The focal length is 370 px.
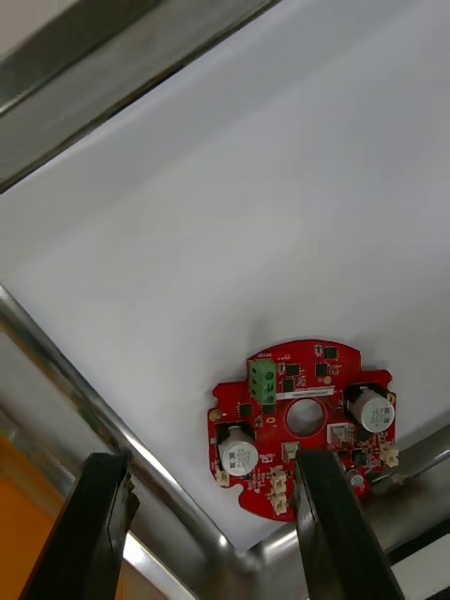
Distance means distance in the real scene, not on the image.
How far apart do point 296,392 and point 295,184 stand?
0.092 metres

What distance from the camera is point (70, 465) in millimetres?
144

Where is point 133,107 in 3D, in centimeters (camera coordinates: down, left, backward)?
(-6.7, 3.0, -13.3)

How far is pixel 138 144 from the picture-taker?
0.450 ft

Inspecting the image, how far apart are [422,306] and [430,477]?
0.090m

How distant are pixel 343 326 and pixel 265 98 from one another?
102mm

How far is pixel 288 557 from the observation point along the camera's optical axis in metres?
0.191

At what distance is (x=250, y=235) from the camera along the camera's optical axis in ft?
0.498

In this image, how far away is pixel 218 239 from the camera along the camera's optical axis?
151mm

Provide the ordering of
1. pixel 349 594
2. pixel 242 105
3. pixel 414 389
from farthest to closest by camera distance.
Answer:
pixel 414 389 → pixel 242 105 → pixel 349 594

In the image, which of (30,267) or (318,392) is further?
(318,392)

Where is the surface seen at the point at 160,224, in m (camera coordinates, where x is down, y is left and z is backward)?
(-0.026, 0.022, -0.146)

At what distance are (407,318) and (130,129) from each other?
0.146 meters

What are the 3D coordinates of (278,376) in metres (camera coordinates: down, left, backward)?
(0.039, -0.028, -0.167)

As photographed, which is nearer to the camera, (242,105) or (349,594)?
(349,594)

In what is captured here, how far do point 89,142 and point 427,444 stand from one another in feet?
0.711

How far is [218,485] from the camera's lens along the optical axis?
185 millimetres

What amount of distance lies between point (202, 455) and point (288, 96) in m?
0.163

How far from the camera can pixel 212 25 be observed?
0.122 meters

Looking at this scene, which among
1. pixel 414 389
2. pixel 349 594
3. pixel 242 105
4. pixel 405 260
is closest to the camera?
pixel 349 594

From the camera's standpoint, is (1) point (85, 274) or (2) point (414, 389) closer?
(1) point (85, 274)

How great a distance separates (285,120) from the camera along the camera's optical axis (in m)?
0.141

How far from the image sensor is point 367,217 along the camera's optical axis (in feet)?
0.510
